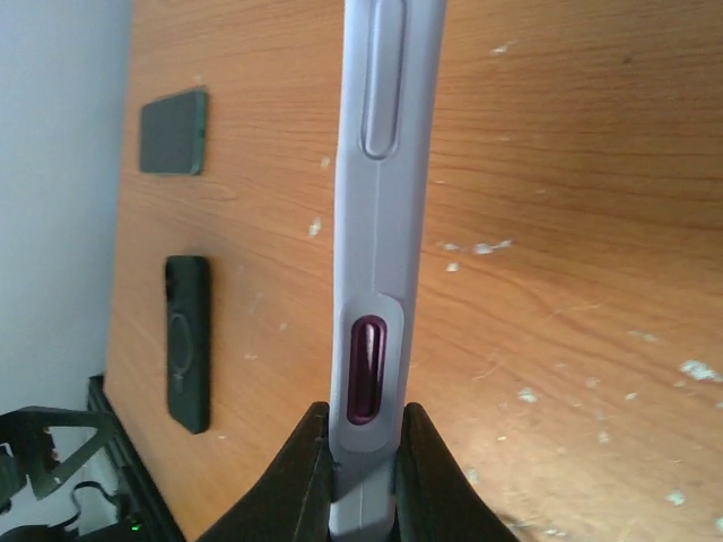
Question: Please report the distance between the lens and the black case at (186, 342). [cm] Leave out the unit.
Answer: 37.4

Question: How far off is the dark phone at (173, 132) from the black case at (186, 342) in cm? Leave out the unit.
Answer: 19.4

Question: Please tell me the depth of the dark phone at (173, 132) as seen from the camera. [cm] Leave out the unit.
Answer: 40.8

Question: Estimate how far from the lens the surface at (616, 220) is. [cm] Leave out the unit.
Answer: 14.4

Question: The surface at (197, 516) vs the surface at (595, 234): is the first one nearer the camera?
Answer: nope

